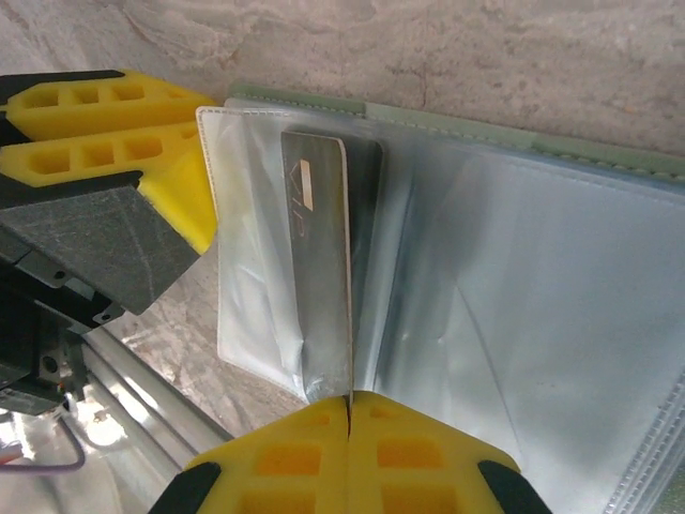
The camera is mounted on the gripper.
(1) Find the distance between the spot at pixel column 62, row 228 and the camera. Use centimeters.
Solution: ~10.9 centimeters
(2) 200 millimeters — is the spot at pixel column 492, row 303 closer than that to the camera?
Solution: Yes
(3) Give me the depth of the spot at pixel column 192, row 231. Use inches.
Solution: ~5.1 inches
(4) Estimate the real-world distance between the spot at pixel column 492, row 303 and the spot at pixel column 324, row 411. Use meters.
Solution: ~0.047 meters
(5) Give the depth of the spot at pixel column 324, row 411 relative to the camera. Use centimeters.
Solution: ~8.2 centimeters
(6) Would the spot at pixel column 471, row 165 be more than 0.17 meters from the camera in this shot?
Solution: No
